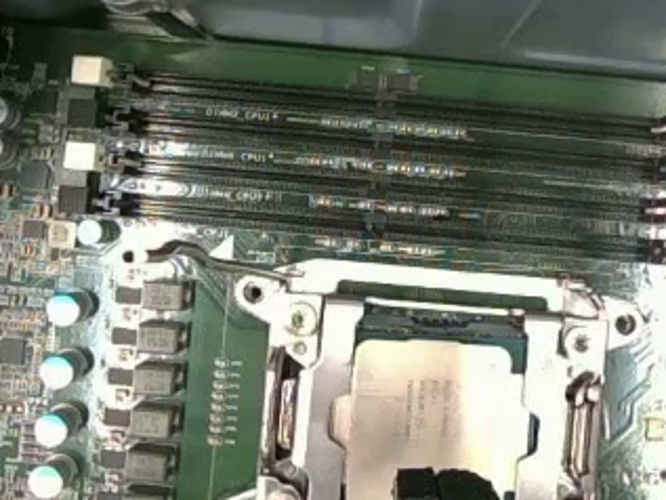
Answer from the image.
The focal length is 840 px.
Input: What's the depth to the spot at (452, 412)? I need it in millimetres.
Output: 204 mm
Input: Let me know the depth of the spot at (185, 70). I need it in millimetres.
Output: 210 mm
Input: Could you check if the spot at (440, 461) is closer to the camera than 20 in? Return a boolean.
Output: true
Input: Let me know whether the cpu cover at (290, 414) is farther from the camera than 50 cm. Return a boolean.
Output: false
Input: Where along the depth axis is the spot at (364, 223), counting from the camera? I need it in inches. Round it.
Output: 8 in
